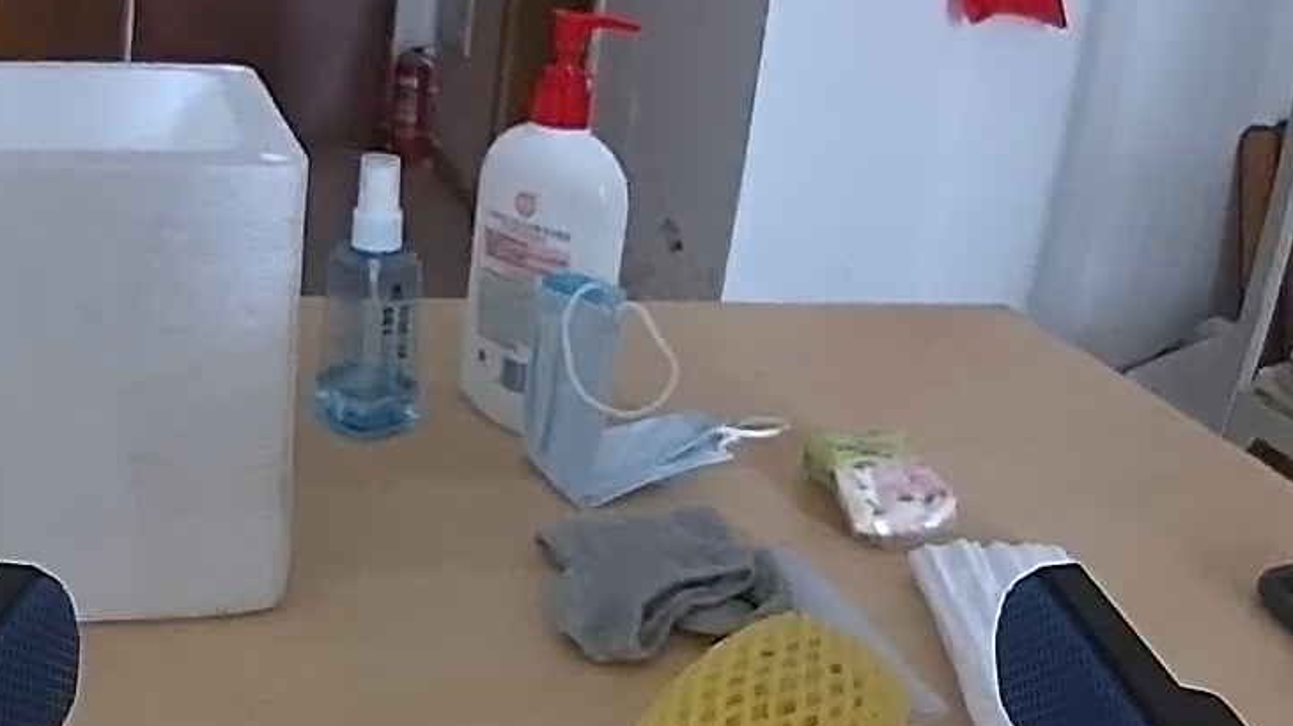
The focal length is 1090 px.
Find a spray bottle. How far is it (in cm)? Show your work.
Location: (551, 192)
Endpoints: (476, 212), (624, 230)
Apparent size = √((624 - 476)² + (230 - 212)²) = 149 px
Actual size ≈ 7.0 cm
Depth = focal length · actual size / apparent size = 1090 · 7.0 / 149 = 51.2 cm
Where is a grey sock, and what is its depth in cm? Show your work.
Location: (631, 583)
Endpoints: (549, 598), (765, 561)
Apparent size = √((765 - 549)² + (598 - 561)²) = 219 px
Actual size ≈ 7.9 cm
Depth = focal length · actual size / apparent size = 1090 · 7.9 / 219 = 39.3 cm
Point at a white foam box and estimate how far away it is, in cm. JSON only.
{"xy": [30, 278], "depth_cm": 29.0}
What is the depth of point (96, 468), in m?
0.316
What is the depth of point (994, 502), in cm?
49.3
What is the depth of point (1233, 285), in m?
2.324
